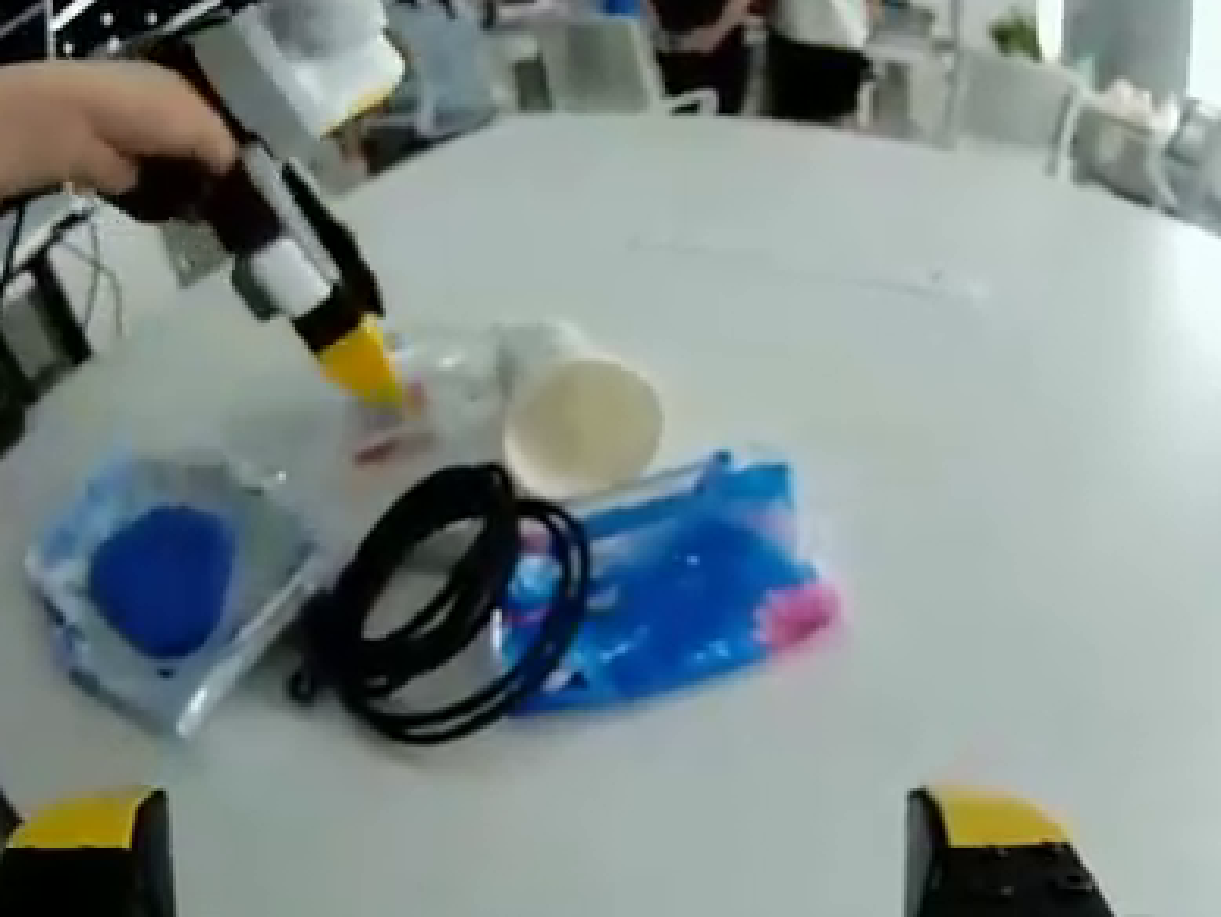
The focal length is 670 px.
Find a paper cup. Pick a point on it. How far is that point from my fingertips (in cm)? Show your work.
Where the fingertips would meet: pixel (590, 779), depth ≈ 12.8 cm
Paper cup: pixel (579, 434), depth ≈ 29.2 cm
Ahead = object depth - fingertip depth = 29.2 - 12.8 = 16.4 cm
Right of the fingertips ≈ 0.8 cm
Down from the fingertips ≈ -8.8 cm
Total distance = sqrt(ahead^2 + right^2 + down^2) = sqrt(16.4^2 + 0.8^2 + (-8.8)^2) = 18.6 cm
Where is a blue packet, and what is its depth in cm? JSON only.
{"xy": [704, 585], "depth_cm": 23.4}
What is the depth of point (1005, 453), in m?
0.286
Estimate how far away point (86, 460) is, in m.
0.398
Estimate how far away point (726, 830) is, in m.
0.184
